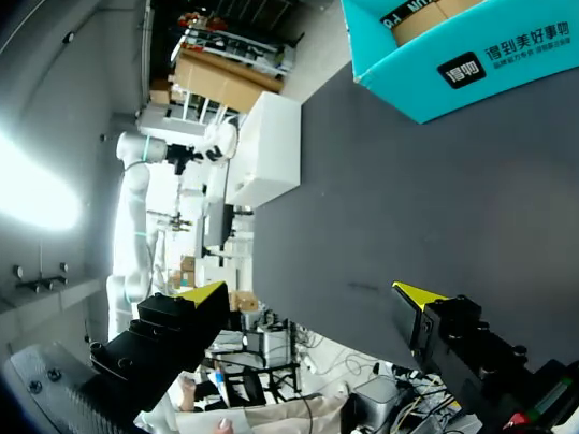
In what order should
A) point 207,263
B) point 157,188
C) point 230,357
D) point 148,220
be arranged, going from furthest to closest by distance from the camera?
point 157,188 → point 207,263 → point 230,357 → point 148,220

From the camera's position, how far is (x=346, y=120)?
19.68 inches

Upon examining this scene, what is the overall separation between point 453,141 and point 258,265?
0.812 m

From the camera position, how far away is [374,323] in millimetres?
366

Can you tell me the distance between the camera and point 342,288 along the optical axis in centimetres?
45.8

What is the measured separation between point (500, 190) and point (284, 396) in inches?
112.78

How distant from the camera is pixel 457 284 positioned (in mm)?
242

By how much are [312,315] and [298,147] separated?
488 mm

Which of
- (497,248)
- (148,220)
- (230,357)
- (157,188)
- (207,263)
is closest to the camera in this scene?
(497,248)

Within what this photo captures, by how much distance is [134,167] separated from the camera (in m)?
0.660

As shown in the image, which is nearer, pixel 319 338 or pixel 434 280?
pixel 434 280

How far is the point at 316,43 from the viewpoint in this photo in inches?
91.95

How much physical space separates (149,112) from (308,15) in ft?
12.997

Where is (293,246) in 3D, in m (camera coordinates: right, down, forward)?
(0.012, 0.086, 0.662)

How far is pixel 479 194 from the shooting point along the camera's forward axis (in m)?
0.224

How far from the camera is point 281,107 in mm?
675

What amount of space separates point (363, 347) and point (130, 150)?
89.6cm

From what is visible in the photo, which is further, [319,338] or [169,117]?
[169,117]

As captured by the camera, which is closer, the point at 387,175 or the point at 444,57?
the point at 444,57

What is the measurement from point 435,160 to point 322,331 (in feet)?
1.454

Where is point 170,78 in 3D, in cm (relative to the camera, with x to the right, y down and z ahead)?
(-242.9, -264.5, 342.6)

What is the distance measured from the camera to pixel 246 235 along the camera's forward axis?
6.204 ft

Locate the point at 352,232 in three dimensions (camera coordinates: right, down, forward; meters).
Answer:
(0.128, 0.032, 0.449)
